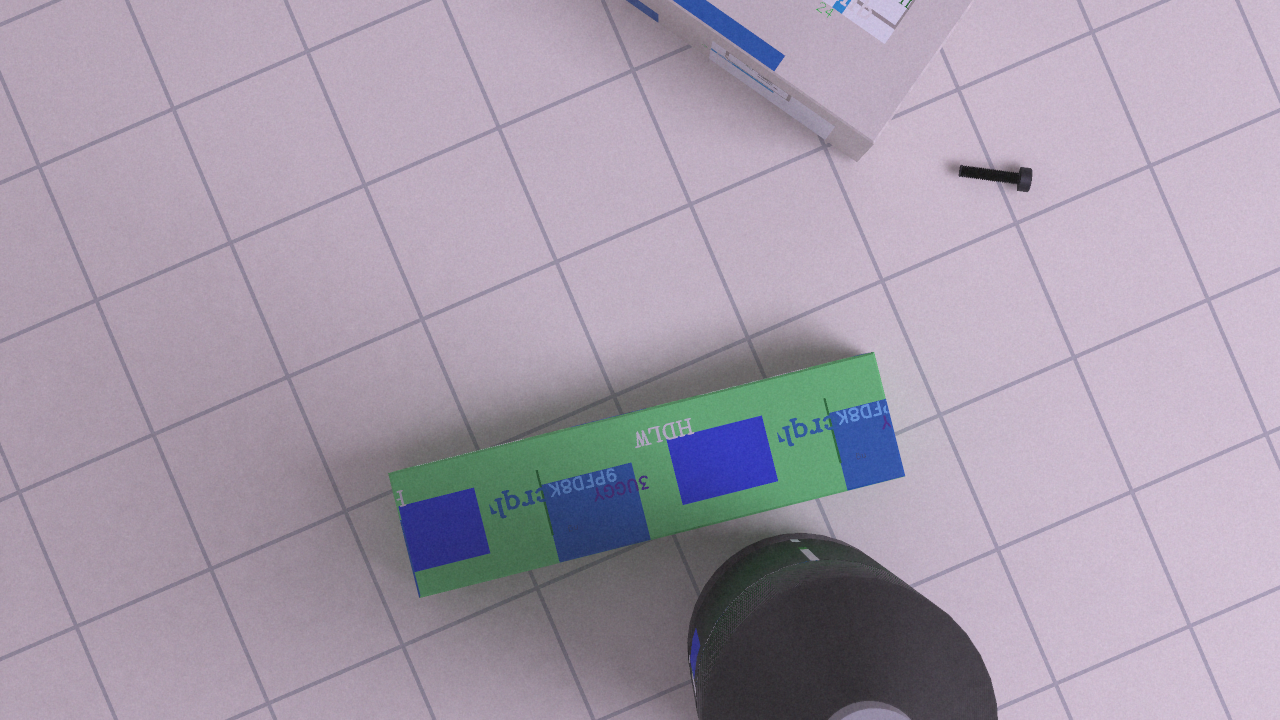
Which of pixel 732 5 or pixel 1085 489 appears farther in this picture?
pixel 1085 489

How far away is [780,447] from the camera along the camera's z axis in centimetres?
94.0

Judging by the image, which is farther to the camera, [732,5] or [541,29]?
[541,29]

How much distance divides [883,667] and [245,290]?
0.37 m

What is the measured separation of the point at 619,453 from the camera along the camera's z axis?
940 millimetres

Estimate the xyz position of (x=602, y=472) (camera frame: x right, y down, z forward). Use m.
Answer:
(-0.014, 0.042, 0.939)

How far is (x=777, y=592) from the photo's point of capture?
753mm

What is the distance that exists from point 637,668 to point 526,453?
10.1cm

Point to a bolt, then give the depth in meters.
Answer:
(1000, 176), 0.972 meters

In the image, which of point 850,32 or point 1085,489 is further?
point 1085,489

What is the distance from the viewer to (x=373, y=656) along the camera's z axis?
976 millimetres

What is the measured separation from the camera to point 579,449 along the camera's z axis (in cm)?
94.0

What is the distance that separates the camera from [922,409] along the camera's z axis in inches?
38.47

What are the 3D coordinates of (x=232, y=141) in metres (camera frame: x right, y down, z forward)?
(-0.159, -0.085, 0.978)

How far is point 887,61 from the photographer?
2.974 ft

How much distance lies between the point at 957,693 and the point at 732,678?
66 millimetres

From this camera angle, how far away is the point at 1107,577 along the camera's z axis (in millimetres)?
976

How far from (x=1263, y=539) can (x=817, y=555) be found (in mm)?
227
